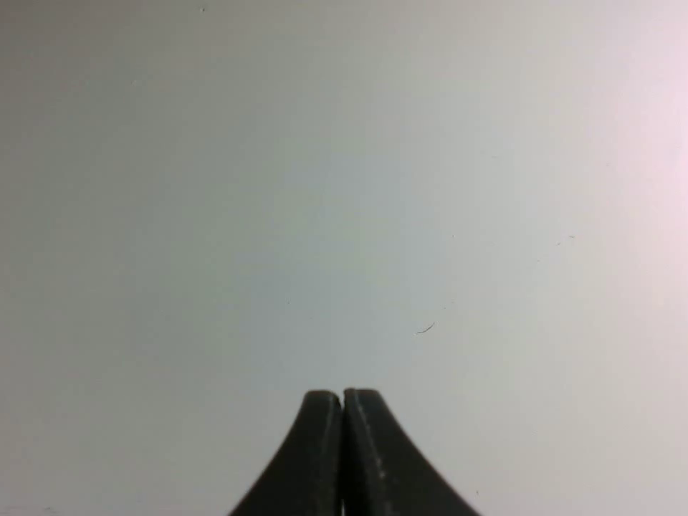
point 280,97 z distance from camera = 87 centimeters.
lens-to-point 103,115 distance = 89 centimeters.
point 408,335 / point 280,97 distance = 36 centimeters.
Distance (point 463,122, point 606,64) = 19 centimeters.
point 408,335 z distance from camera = 80 centimeters.
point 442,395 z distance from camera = 78 centimeters.
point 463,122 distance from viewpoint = 84 centimeters.
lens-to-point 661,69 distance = 83 centimeters.
